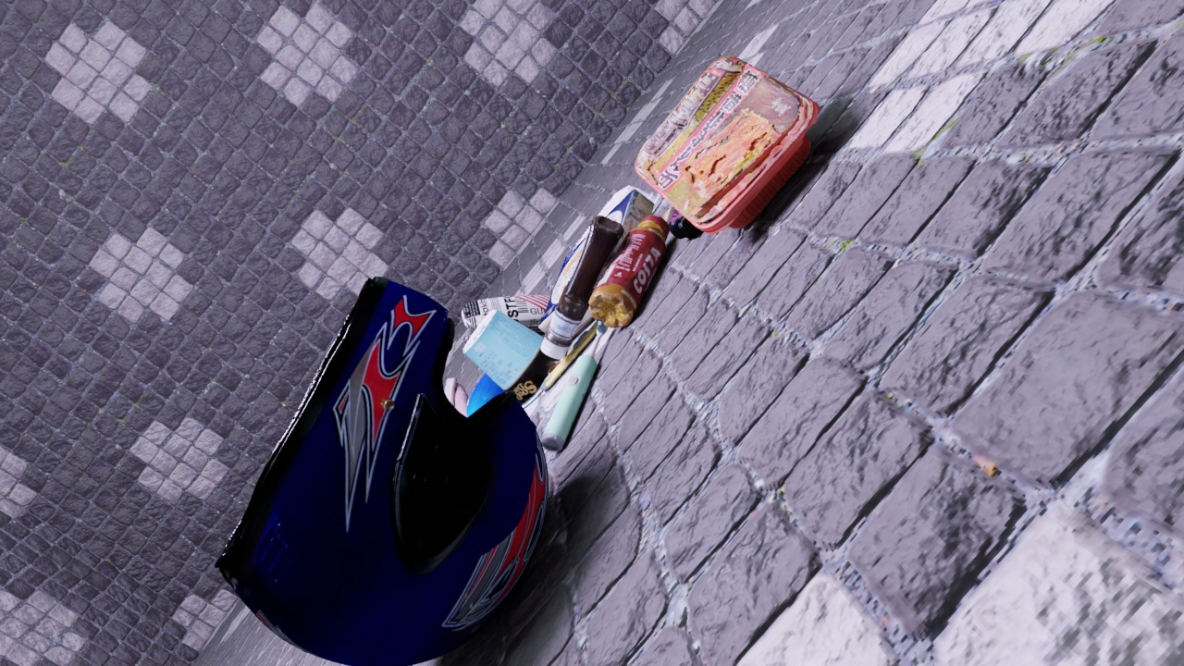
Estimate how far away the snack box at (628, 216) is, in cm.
125.0
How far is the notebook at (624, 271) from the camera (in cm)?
125.3
